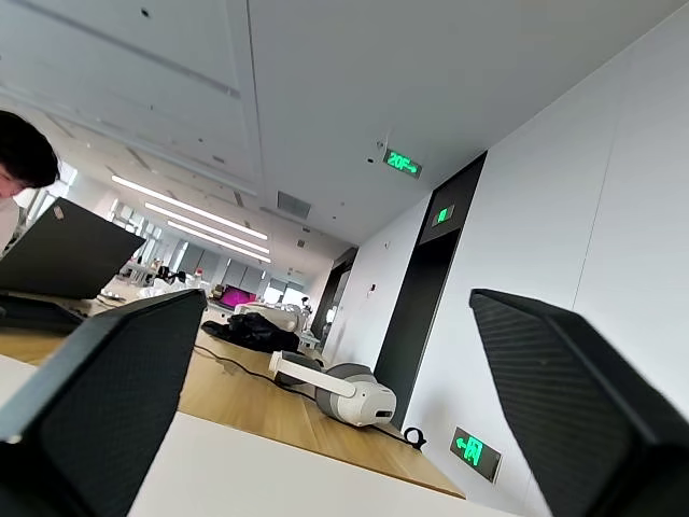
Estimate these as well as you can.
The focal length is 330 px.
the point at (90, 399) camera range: 2.5 inches
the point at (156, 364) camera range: 3.4 inches
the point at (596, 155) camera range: 56.0 inches
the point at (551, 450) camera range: 2.7 inches
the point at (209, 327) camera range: 46.8 inches
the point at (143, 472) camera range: 3.3 inches
